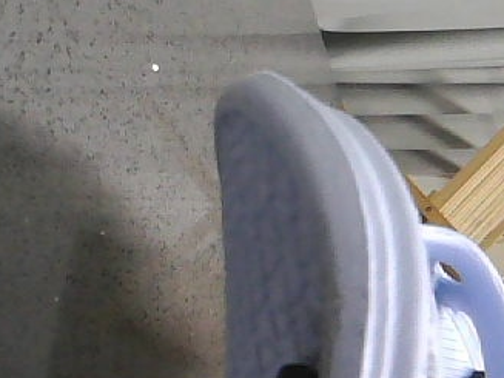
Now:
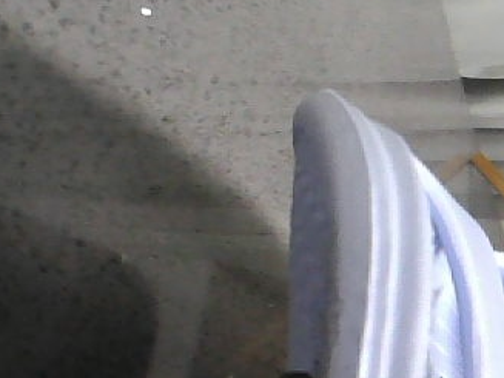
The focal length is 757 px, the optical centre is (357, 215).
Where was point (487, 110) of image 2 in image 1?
[347, 64]
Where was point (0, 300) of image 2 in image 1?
out of view
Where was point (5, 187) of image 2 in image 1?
out of view
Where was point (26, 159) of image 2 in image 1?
out of view
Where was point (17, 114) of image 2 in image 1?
out of view
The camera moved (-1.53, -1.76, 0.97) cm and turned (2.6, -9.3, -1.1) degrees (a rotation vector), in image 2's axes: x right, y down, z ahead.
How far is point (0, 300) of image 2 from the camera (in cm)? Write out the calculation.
Match in image 1: out of view, so can't triangulate
Estimated depth ≈ 19.7 cm
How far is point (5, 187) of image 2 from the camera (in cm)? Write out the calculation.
Match in image 1: out of view, so can't triangulate
Estimated depth ≈ 19.7 cm
